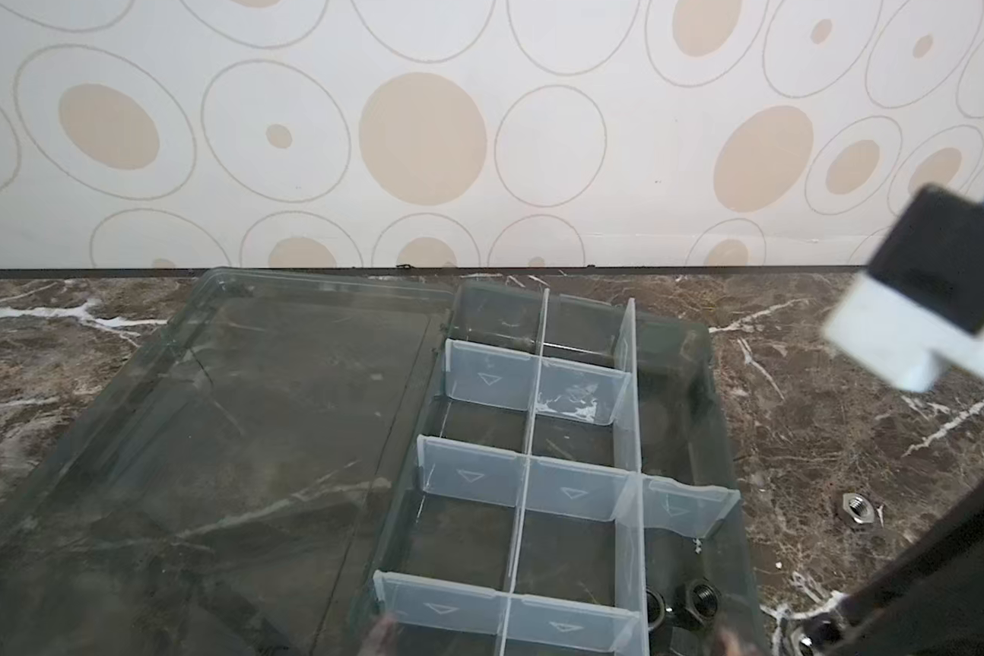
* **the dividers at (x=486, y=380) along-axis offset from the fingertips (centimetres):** 24.8
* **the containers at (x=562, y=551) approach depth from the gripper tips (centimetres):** 16.6
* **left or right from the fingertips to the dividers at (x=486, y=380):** left
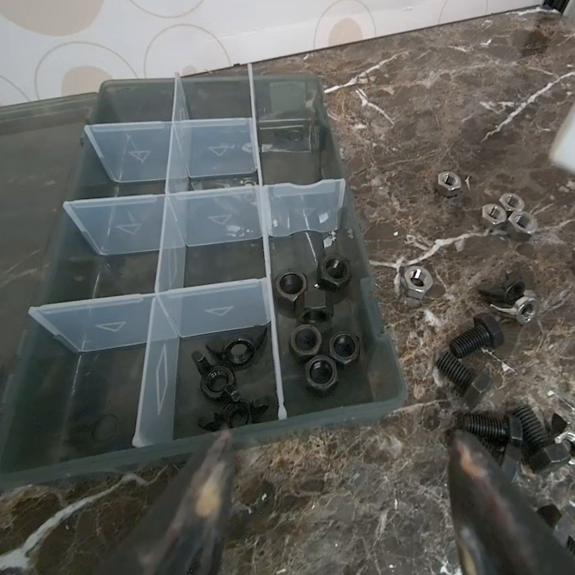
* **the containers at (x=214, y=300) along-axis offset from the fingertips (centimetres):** 12.3
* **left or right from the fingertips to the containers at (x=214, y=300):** left
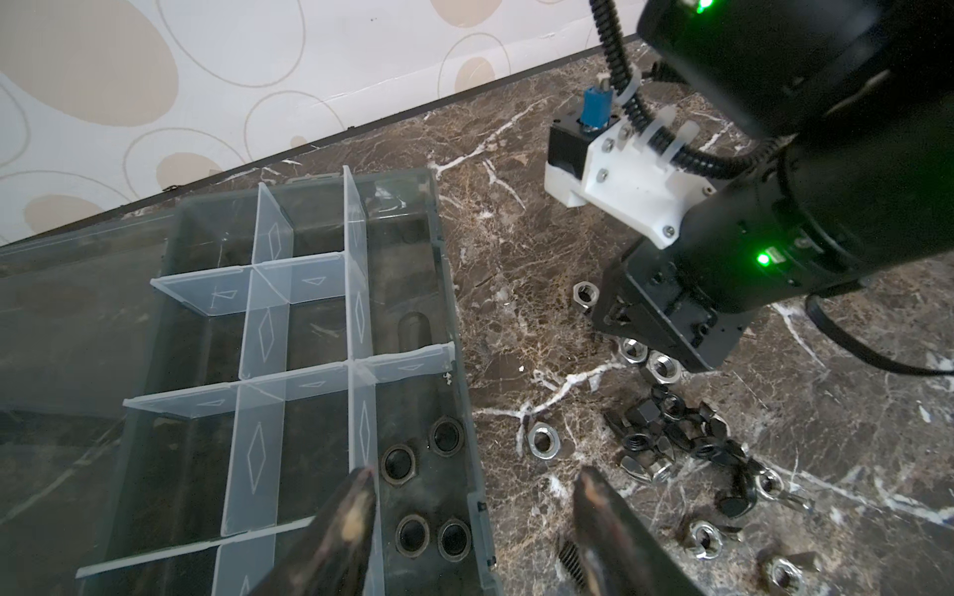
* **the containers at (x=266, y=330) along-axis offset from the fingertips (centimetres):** 13.0
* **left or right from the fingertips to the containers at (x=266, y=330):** left
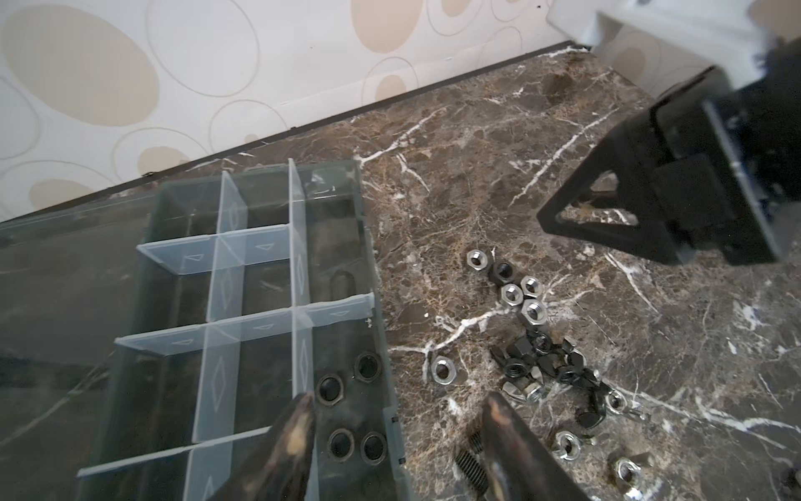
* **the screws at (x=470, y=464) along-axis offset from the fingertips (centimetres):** 6.2
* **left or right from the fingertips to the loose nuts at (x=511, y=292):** right
